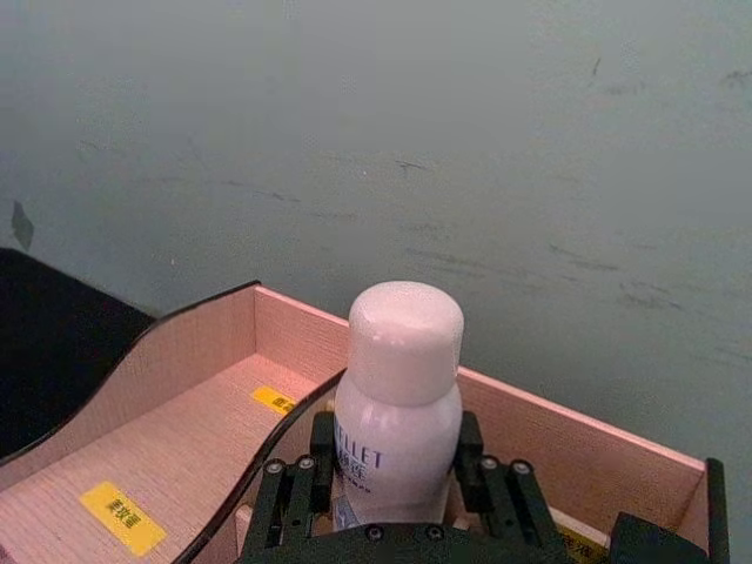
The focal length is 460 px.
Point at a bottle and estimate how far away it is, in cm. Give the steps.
Position in the image: (400, 401)
Edge pixels: (335, 404), (462, 406)
Span in the image = √((462 − 335)² + (406 − 404)²) = 127 px
True span ≈ 3.9 cm
Depth = focal length × true span / span in the image = 460 × 3.9 / 127 = 14.1 cm
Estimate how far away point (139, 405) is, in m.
0.269
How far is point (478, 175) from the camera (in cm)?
29.4
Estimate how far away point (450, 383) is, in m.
0.136
